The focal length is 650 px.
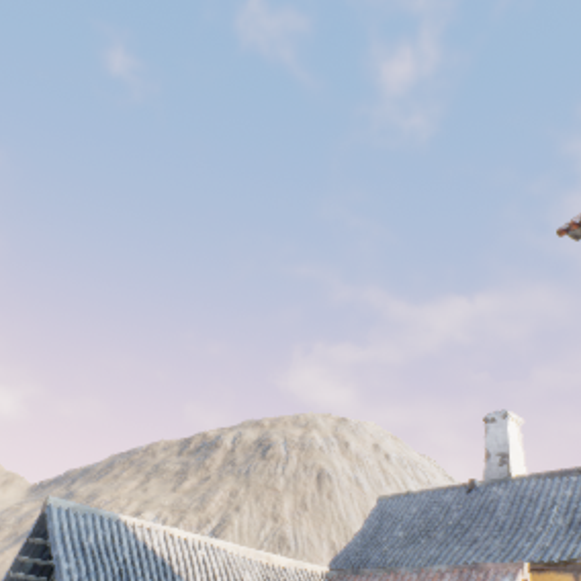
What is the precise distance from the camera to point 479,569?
13274 mm

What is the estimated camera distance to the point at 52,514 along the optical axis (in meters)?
12.0

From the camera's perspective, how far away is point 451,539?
18.5 meters

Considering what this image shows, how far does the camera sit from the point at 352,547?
20723mm

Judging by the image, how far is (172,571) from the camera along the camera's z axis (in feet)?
41.8

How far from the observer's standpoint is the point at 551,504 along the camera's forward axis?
689 inches

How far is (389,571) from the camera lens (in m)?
14.9

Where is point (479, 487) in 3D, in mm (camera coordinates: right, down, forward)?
(5914, 6314, 19994)

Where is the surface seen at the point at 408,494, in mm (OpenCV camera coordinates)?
(4093, 7245, 22205)

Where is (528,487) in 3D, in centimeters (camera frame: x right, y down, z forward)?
(697, 591, 1874)

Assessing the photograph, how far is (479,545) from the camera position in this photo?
1745 cm

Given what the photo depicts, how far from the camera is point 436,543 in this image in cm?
1851
